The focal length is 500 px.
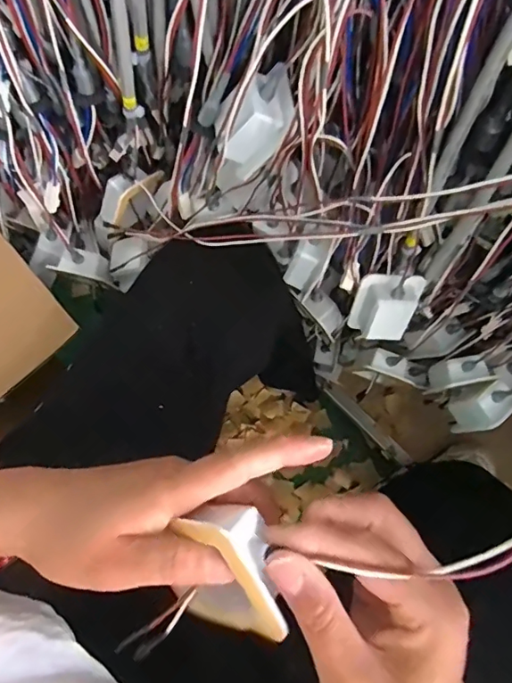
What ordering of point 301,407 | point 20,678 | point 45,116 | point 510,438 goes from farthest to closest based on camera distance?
1. point 301,407
2. point 510,438
3. point 45,116
4. point 20,678

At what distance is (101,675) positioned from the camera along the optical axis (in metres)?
0.27

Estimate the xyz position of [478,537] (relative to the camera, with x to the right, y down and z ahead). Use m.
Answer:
(0.365, 0.321, 0.819)

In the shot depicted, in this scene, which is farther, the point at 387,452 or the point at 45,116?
the point at 387,452

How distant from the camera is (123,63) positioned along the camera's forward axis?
0.39 metres

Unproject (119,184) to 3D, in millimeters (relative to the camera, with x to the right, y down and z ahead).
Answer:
(-135, -155, 491)

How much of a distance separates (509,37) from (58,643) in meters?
0.41

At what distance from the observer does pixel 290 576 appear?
212 millimetres

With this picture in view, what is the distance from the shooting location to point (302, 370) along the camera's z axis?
0.83m

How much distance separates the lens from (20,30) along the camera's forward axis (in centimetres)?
40.1

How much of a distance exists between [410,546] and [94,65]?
0.41 m

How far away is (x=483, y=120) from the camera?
1.151ft

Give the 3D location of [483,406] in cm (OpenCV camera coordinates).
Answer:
(23.4, 6.6, 51.2)

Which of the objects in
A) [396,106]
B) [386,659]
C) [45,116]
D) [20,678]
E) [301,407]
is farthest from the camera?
[301,407]

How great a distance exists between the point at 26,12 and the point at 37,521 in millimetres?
374

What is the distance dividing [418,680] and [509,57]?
1.085 feet

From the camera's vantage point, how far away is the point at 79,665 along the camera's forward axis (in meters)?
0.26

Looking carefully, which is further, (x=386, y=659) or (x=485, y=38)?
(x=485, y=38)

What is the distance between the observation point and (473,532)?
828 mm

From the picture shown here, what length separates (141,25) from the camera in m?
0.38

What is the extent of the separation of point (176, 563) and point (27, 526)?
82mm

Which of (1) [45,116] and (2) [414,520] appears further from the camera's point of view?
(2) [414,520]

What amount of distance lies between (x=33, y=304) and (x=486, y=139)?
51.6cm
